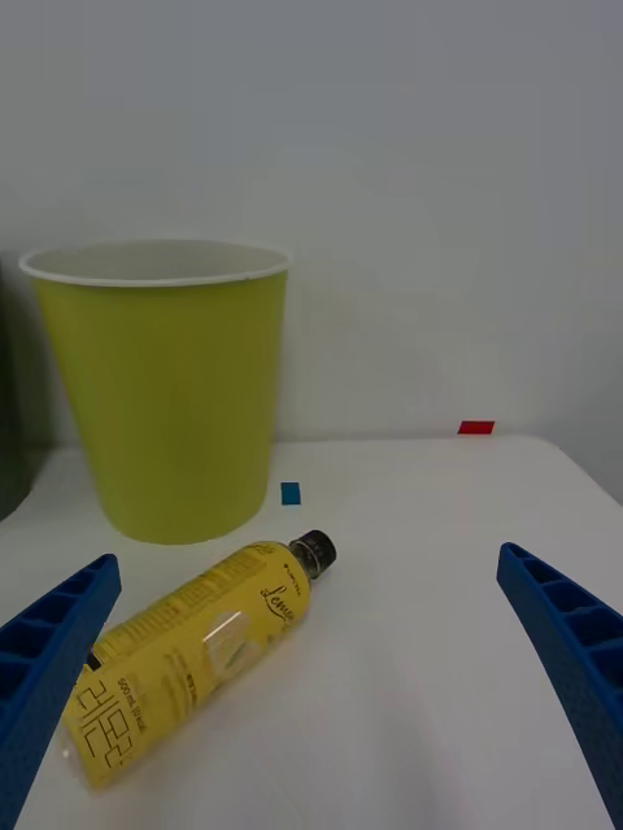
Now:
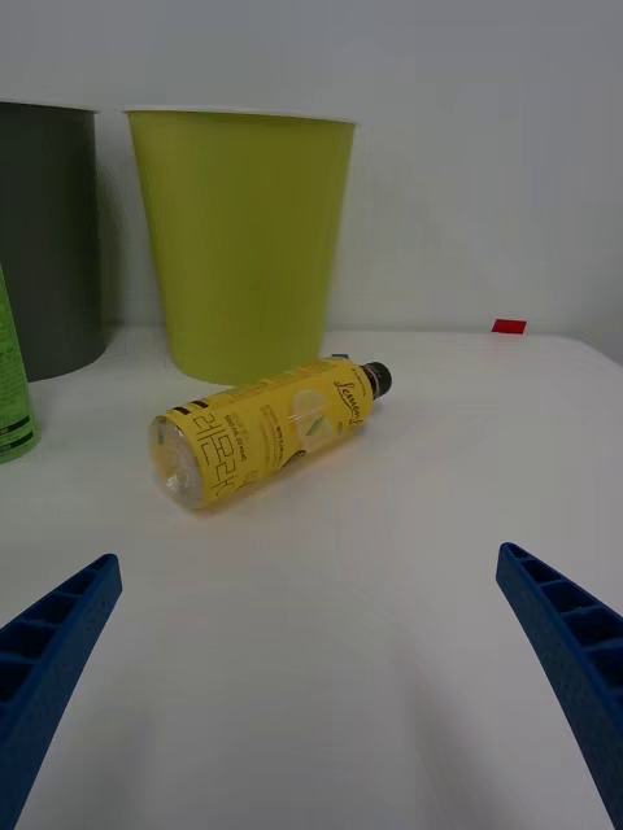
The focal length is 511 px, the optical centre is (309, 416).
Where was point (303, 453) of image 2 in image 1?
[224, 683]
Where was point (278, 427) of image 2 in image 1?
[188, 674]
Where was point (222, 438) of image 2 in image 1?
[113, 716]
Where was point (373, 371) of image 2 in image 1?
[312, 549]
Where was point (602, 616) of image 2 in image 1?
on the gripper
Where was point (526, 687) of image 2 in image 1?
out of view
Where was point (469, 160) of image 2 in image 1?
[424, 268]
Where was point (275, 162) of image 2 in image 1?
[189, 332]
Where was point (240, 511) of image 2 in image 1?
[146, 776]
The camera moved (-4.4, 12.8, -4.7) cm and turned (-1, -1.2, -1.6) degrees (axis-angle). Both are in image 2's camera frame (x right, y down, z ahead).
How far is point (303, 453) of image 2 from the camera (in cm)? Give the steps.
In image 1: (224, 683)
Lens distortion: small
With the camera's turn undone = (224, 683) rotated by (1, 1.2, 1.6) degrees = (228, 669)
Disparity in y = 669 - 453 = 216 px
Pixels from centre = 669 - 416 = 253 px
Depth = (focal length * move down - pixels from centre * move ahead) / disparity = (511 * 12.8 - 253 * (-4.7)) / 216 = (6540.8 - (-1189.1)) / 216 = 7729.9 / 216 = 35.8 cm
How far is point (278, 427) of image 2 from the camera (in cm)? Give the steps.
In image 1: (188, 674)
Lens distortion: small
With the camera's turn undone = (188, 674) rotated by (1, 1.2, 1.6) degrees = (193, 658)
Disparity in y = 658 - 427 = 231 px
Pixels from centre = 658 - 416 = 242 px
Depth = (focal length * move down - pixels from centre * move ahead) / disparity = (511 * 12.8 - 242 * (-4.7)) / 231 = (6540.8 - (-1137.4)) / 231 = 7678.2 / 231 = 33.2 cm
